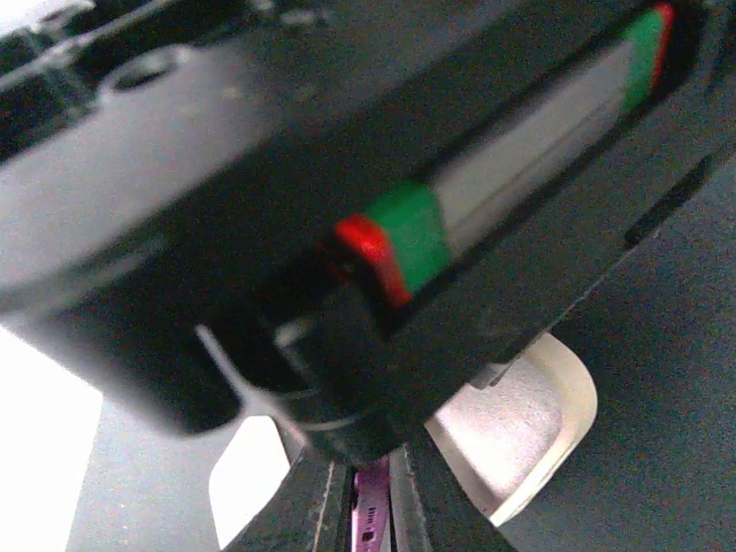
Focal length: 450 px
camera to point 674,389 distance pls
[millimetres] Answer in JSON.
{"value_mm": 110}

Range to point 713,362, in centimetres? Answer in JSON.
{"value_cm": 10.4}

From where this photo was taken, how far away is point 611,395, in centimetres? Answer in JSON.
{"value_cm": 12.1}

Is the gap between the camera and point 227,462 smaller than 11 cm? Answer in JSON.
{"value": false}

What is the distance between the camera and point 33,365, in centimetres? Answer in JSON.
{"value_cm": 54.5}

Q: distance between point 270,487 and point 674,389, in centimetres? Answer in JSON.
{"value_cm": 19.0}

